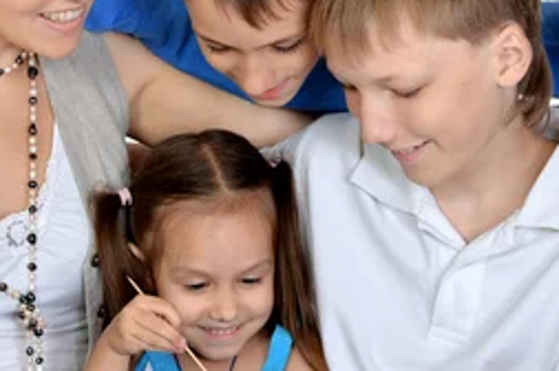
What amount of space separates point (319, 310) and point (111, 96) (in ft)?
1.43

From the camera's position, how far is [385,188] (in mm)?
2268

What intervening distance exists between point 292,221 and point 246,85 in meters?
0.19

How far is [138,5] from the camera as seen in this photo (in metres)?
2.47

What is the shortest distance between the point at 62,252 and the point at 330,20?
0.50 m

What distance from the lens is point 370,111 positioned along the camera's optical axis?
2083mm

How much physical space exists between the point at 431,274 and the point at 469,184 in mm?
127

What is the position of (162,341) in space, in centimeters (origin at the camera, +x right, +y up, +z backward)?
(-15, -20, -218)

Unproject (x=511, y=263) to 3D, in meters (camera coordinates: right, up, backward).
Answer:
(0.29, -0.10, -2.18)

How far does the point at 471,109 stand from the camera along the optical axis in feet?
6.90

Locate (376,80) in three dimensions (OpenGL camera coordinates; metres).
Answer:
(0.12, 0.13, -2.08)

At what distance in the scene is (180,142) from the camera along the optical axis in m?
2.34

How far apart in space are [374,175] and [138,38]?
44 cm

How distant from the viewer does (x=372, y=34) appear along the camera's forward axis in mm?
2081

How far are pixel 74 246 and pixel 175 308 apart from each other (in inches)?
7.2

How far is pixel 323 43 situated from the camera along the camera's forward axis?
2.16 meters

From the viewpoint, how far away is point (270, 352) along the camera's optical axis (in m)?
2.29

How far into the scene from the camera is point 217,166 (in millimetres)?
2294
